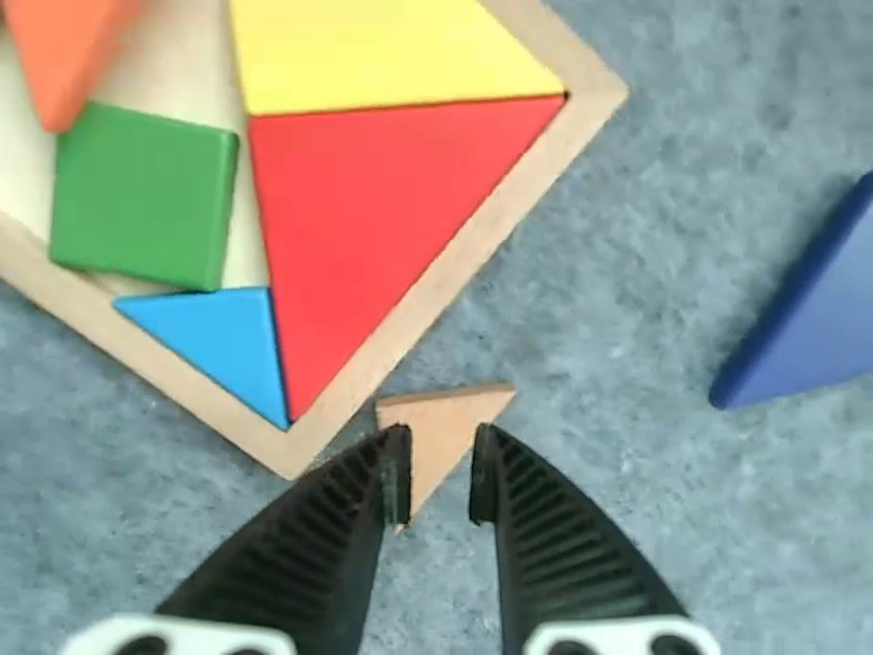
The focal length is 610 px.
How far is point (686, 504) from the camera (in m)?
0.169
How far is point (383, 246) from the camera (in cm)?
13.8
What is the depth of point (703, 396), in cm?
16.2
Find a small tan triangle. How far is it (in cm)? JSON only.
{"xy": [444, 411], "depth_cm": 14.9}
